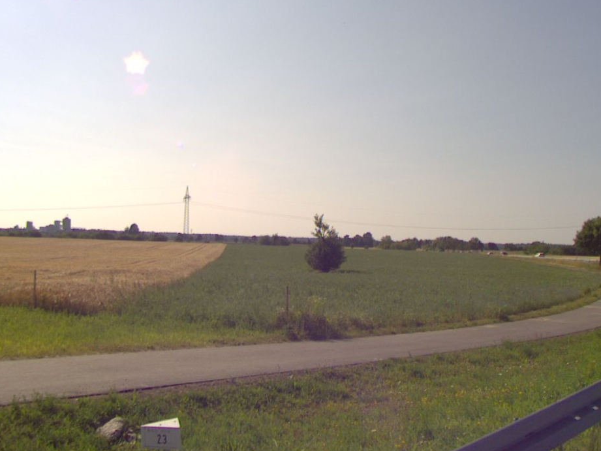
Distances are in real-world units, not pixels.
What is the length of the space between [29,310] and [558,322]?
63.8 feet

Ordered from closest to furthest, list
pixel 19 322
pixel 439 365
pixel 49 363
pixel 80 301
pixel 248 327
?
pixel 49 363 < pixel 439 365 < pixel 19 322 < pixel 248 327 < pixel 80 301

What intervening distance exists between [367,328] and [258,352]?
693 cm

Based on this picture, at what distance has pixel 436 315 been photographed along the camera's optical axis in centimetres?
2331

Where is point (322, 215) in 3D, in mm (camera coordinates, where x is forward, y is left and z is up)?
(76793, -2465, 1112)

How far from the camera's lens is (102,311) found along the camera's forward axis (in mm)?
18318

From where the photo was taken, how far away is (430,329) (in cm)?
2067

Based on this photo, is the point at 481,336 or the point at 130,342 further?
the point at 481,336

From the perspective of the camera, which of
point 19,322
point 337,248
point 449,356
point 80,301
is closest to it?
point 449,356

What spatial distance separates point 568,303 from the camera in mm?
37844

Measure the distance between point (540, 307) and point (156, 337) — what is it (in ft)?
83.2

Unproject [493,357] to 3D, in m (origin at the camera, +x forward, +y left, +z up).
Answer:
(14.43, -4.19, -2.79)

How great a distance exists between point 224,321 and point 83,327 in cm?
395

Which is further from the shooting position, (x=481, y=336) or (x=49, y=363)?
(x=481, y=336)

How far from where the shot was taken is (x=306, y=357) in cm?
1228

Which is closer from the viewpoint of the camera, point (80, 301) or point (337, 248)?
point (80, 301)

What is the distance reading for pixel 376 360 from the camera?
12.3m

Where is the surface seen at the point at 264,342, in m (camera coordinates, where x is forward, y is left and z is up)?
(14.64, 0.82, -2.58)

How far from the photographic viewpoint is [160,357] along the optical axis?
11301mm

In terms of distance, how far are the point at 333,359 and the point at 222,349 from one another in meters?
2.31

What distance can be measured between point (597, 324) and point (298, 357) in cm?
1727

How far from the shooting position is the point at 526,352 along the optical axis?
15.6m

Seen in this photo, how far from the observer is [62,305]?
18.6 m
